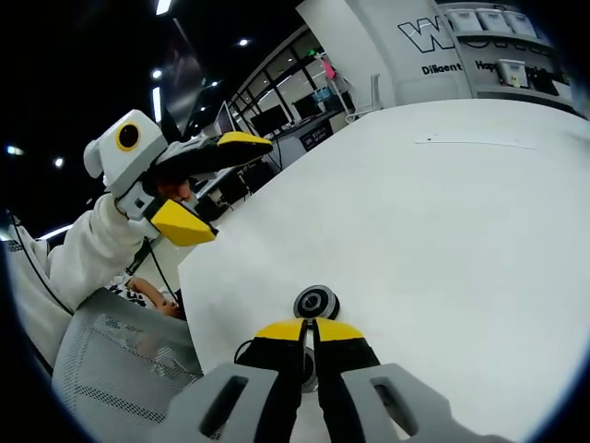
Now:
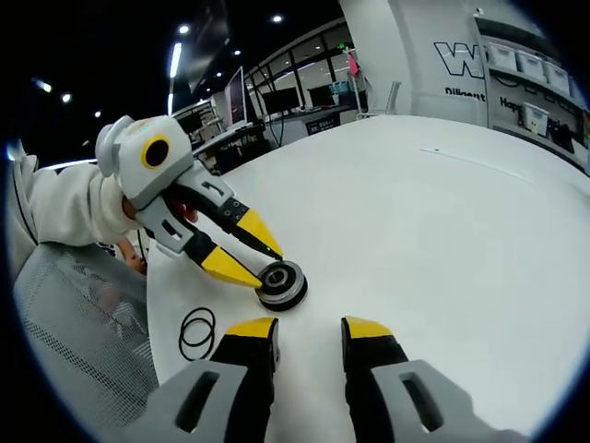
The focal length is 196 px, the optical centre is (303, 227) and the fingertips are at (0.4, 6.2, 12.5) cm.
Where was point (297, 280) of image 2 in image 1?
[329, 301]
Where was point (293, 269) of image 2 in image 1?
[325, 291]
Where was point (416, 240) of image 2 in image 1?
[426, 236]
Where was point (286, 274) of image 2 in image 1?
[319, 298]
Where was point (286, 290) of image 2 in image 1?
[321, 311]
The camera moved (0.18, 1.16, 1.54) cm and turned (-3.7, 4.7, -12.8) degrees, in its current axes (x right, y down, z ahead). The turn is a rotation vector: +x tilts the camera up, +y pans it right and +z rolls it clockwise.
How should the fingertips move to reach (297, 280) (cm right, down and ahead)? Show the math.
Same point in image 1: (329, 301)
Lens distortion: small
Without the rotation = (329, 301) rotated by (3.7, -4.7, 12.8) degrees = (297, 289)
Parallax in y = 289 - 280 = 9 px, too small to triangulate
Depth ≈ 14.7 cm
Right of the camera = (x - centre x) * depth / focal length = (297 - 303) * 14.7 / 196 = -0.4 cm
Down from the camera = (y - centre y) * depth / focal length = (280 - 227) * 14.7 / 196 = 4.0 cm
From the fingertips = (right, down, depth) - fingertips = (-0.4, 4.0, 14.7) - (0.4, 6.2, 12.5) = (-0.8, -2.2, 2.2) cm
Between the fingers? no
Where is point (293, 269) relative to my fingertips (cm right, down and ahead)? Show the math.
Same point in image 1: (325, 291)
Lens distortion: small
Without the rotation = (325, 291) rotated by (3.7, -4.7, 12.8) degrees = (296, 279)
Parallax in y = 279 - 269 = 10 px
Pixels from centre = 279 - 227 = 52 px
Depth = (focal length * move down - pixels from centre * move ahead) / parallax = (196 * 1.16 - 52 * 1.54) / 10 = (227.36 - 80.08) / 10 = 147.28 / 10 = 14.7 cm
Right of the camera = (x - centre x) * depth / focal length = (293 - 303) * 14.7 / 196 = -0.8 cm
Down from the camera = (y - centre y) * depth / focal length = (269 - 227) * 14.7 / 196 = 3.1 cm
From the fingertips = (right, down, depth) - fingertips = (-0.8, 3.1, 14.7) - (0.4, 6.2, 12.5) = (-1.2, -3.1, 2.2) cm
Between the fingers? no
